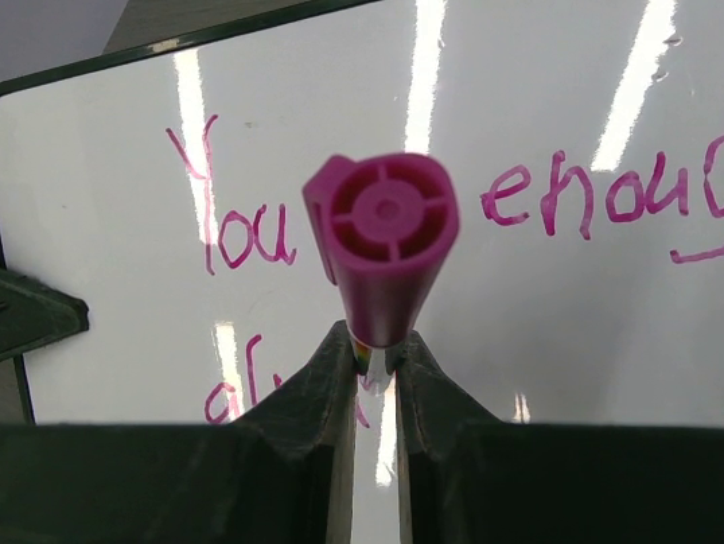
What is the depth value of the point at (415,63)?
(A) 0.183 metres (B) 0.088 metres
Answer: A
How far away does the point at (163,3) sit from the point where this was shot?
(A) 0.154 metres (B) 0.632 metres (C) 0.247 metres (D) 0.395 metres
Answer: B
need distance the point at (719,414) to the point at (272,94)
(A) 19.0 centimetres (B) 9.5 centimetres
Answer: A
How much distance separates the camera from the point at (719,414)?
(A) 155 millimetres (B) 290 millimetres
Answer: A
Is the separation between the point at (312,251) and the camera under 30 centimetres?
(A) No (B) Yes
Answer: B
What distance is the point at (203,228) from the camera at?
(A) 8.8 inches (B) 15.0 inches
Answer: A
